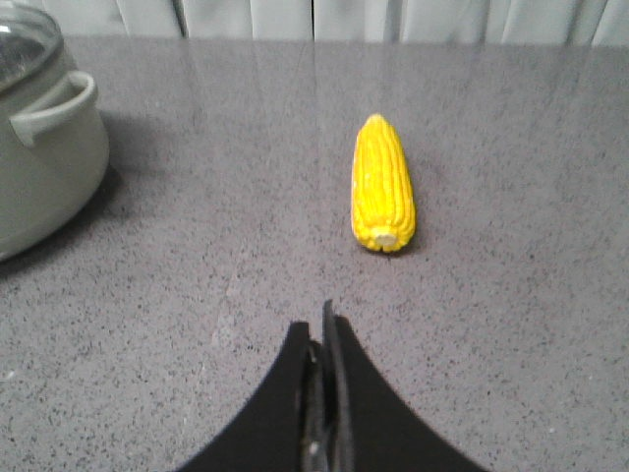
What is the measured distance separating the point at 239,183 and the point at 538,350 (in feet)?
0.965

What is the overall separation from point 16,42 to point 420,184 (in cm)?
39.2

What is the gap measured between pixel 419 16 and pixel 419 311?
1.580 ft

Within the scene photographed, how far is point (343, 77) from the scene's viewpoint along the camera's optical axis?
628 mm

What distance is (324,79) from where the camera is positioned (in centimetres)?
62.7

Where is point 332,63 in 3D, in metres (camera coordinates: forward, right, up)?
(0.657, 0.029, 0.218)

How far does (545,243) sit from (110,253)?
1.194ft

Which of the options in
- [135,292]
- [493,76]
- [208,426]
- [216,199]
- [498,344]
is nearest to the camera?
[208,426]

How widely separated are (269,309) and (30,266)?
8.03 inches

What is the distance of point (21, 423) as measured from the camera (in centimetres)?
30.5

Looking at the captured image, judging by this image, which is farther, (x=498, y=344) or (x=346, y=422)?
(x=498, y=344)

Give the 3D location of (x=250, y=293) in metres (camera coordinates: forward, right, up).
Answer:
(0.375, -0.047, -0.053)

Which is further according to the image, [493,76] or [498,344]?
[493,76]

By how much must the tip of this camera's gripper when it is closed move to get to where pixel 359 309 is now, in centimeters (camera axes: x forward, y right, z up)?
(24.5, 3.3, -3.1)

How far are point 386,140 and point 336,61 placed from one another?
26.0 cm

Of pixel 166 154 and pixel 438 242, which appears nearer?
pixel 438 242

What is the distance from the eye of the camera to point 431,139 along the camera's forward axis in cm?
52.0

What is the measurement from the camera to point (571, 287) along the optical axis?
37.1 cm

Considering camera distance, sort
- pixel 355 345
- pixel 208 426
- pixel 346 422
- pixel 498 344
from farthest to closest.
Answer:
pixel 498 344 > pixel 208 426 > pixel 355 345 > pixel 346 422

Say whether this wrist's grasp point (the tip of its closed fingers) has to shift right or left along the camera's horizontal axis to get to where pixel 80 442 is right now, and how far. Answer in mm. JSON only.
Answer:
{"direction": "left", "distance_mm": 143}

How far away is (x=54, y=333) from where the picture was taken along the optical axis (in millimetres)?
353

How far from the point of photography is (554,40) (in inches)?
26.80

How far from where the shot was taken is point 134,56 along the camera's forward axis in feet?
2.254

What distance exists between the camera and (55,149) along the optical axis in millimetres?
374

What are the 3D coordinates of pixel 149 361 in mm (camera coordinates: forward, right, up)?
(334, -111, -94)

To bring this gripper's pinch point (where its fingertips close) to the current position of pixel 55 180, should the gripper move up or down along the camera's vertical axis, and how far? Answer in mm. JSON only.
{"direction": "up", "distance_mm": 66}

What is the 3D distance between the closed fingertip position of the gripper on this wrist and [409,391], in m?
0.219
